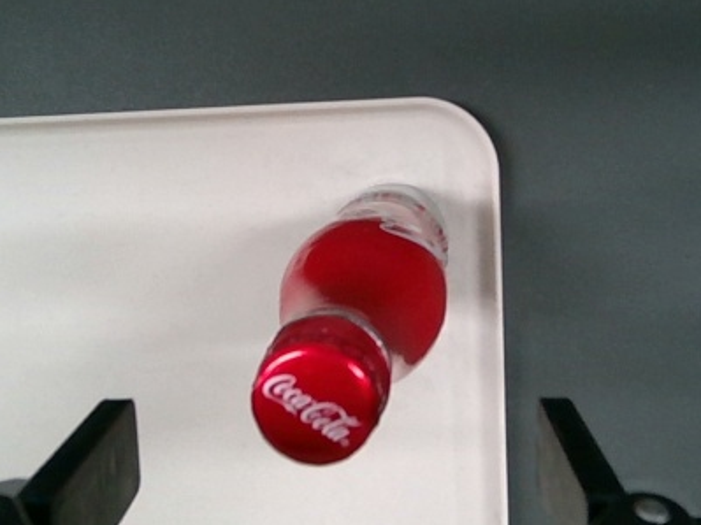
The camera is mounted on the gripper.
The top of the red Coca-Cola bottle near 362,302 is 18.5 centimetres above the work surface.
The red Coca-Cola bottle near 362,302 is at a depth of 17.9 centimetres.
